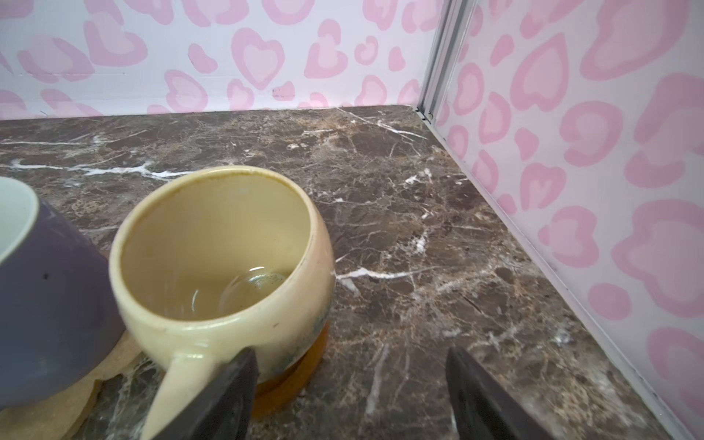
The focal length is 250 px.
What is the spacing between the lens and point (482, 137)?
1.249ft

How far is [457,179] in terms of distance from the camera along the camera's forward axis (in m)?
0.309

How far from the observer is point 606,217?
24.3cm

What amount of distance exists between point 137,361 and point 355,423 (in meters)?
0.143

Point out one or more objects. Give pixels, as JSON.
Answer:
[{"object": "beige cup", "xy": [217, 244]}]

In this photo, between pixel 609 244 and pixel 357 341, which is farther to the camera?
pixel 609 244

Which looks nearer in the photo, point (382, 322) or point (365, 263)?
point (382, 322)

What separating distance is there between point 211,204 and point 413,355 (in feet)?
0.524

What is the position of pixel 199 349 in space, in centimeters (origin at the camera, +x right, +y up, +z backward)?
(-5.1, -4.1, -8.3)

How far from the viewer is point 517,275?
0.740ft

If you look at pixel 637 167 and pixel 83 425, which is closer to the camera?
pixel 83 425

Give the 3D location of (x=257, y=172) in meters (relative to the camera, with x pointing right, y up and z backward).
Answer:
(-0.047, 0.022, -0.125)

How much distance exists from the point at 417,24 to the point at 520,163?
256 mm

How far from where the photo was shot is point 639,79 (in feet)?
0.690

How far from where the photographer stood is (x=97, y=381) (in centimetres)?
14.8

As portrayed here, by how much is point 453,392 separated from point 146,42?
479mm

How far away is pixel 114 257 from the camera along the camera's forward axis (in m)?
0.092

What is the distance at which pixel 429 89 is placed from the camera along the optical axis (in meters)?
0.446
